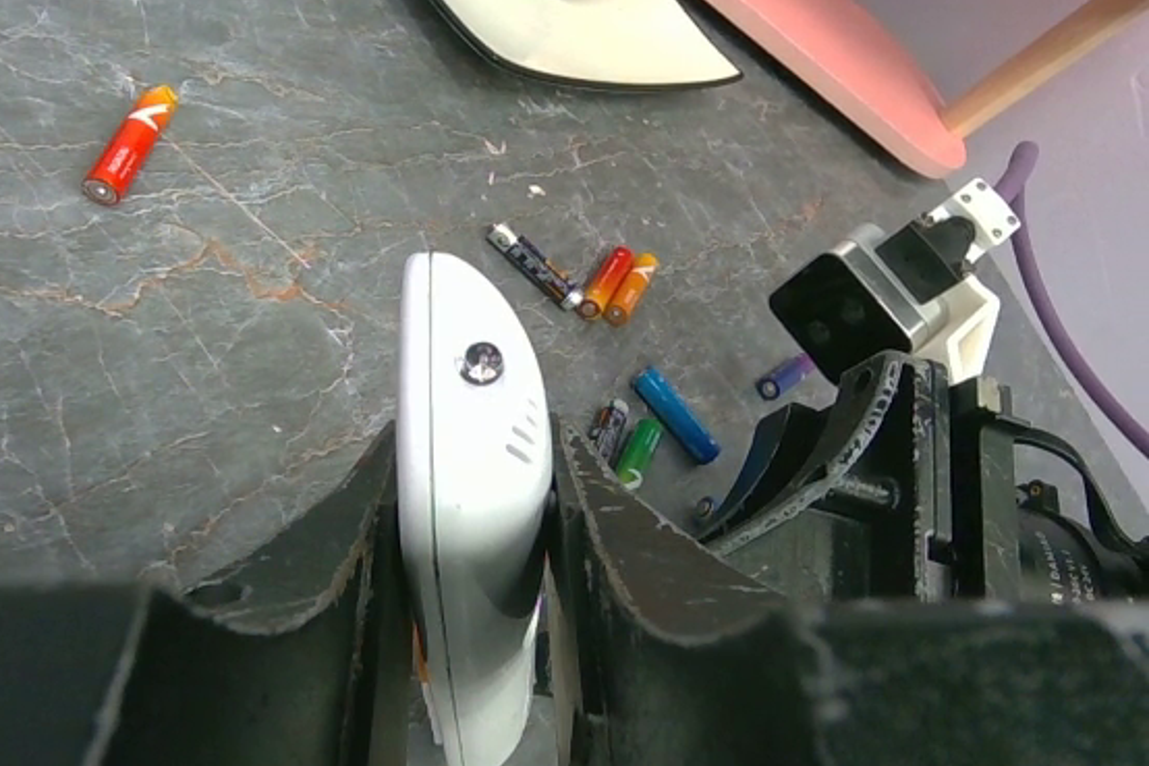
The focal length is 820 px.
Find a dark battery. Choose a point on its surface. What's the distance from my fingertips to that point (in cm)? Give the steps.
Where the fingertips would meet: at (485, 445), depth ~ 14.9 cm
Dark battery: at (519, 252), depth ~ 30.5 cm
Ahead = object depth - fingertip depth = 30.5 - 14.9 = 15.6 cm
Right of the fingertips ~ 1.0 cm
Down from the fingertips ~ -5.2 cm
Straight-line distance = sqrt(ahead**2 + right**2 + down**2) = sqrt(15.6**2 + 1.0**2 + (-5.2)**2) = 16.5 cm
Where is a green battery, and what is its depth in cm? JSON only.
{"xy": [648, 430], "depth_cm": 29.3}
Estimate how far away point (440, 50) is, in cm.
35.1
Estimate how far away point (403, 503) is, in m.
0.095
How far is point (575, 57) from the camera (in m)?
0.388
